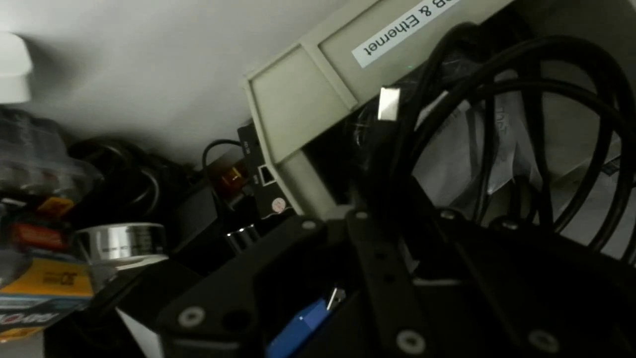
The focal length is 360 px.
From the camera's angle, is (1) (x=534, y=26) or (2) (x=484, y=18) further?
(1) (x=534, y=26)

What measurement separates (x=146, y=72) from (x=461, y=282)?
7.68 inches

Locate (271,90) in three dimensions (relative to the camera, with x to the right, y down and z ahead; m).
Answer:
(-0.026, -0.048, 0.194)

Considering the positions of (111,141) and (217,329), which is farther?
(111,141)

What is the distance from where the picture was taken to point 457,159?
32.4 cm

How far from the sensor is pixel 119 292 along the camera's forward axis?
0.237m

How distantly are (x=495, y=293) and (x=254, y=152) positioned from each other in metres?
0.210

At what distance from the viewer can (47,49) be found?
6.61 inches

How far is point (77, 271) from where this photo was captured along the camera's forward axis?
173mm

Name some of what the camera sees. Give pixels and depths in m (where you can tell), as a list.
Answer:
- black cable [556,44]
- silver USB plug [388,103]: 0.153 m

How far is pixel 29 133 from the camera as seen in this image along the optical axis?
0.179m

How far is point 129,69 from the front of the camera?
19.8 cm

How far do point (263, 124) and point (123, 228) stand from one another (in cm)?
11.1

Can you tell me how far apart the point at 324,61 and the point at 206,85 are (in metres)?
0.091

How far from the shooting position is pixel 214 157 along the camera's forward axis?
0.311 m

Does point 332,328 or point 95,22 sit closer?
point 332,328

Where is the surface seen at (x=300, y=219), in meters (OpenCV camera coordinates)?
(-0.006, 0.013, 0.121)

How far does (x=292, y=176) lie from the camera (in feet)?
0.613
